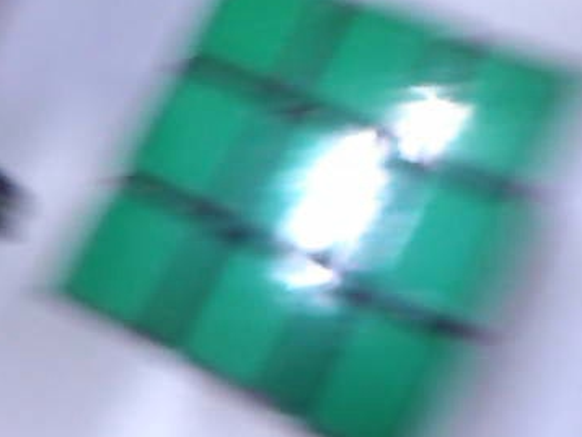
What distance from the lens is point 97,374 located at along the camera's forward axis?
0.530 ft

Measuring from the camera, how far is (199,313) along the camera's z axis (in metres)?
0.105

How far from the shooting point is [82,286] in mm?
111

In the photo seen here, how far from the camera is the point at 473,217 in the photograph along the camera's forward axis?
9.9 cm

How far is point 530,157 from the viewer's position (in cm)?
9.9

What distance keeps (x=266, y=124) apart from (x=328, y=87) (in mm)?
10

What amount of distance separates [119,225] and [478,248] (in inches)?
2.05

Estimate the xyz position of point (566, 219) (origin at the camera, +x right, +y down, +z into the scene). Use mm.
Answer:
(56, 0, 148)

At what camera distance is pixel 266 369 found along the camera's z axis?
0.101 m

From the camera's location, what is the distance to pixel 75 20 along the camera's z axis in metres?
0.184

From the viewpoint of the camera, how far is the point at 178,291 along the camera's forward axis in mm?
106

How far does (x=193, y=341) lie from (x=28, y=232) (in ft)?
0.277

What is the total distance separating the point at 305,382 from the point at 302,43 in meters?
0.049

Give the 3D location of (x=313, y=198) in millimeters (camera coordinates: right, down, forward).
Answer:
(3, -3, 104)

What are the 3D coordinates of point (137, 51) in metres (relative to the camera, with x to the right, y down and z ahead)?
(-0.037, -0.040, 0.178)

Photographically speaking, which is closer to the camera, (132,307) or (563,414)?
(132,307)

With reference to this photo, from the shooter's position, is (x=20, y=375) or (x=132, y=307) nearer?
(x=132, y=307)

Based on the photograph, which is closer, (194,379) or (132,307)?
(132,307)

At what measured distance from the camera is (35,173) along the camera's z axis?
0.176 m

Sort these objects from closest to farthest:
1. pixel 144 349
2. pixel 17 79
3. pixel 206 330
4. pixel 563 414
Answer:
pixel 206 330 < pixel 563 414 < pixel 144 349 < pixel 17 79

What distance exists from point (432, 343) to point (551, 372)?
0.185 ft

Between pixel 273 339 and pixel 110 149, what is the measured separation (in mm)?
89

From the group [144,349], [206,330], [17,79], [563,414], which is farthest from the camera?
[17,79]
